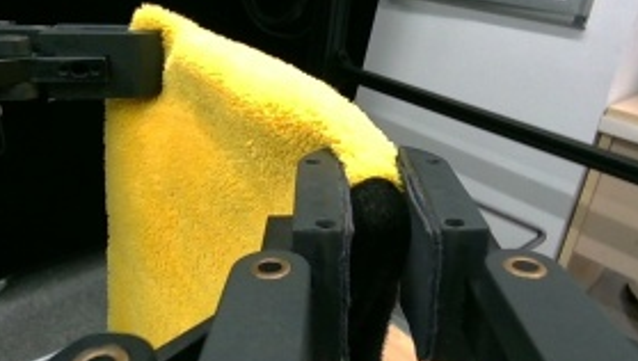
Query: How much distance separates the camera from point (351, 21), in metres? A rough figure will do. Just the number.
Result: 1.5
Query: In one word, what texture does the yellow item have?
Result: Fuzzy
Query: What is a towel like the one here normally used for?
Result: It is normally used for wiping or drying things.
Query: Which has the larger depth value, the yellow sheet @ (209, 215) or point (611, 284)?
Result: point (611, 284)
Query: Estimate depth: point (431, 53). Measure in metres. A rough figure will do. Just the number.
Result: 1.5
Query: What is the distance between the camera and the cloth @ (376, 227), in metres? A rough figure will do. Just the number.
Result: 0.1
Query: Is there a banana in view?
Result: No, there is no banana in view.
